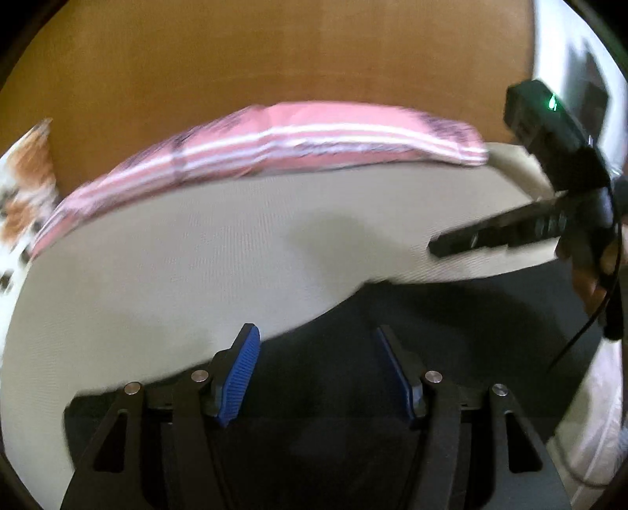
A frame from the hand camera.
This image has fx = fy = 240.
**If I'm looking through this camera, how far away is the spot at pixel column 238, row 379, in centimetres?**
8.3 cm

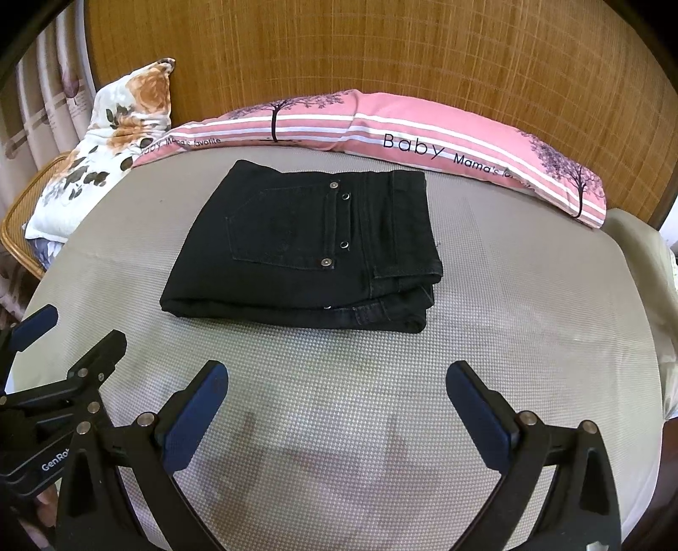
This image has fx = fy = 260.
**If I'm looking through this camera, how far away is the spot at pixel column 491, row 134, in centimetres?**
32.0 cm

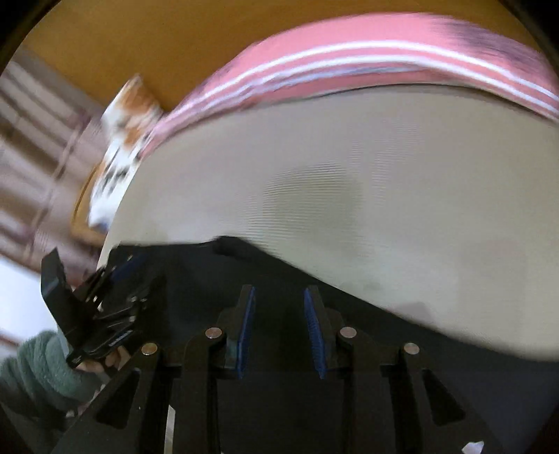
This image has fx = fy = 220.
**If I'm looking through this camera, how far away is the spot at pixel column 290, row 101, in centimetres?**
30.2 cm

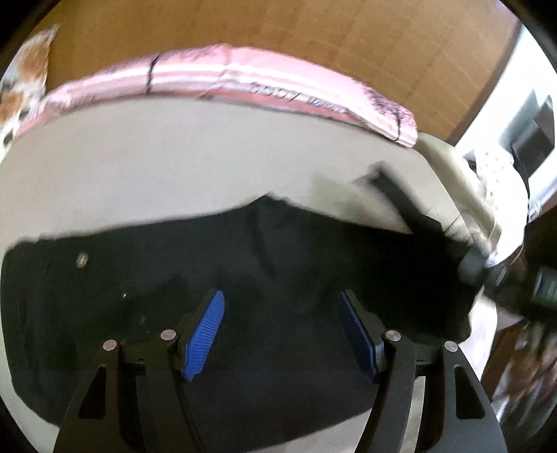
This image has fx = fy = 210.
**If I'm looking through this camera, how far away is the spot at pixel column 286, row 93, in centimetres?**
33.8 cm

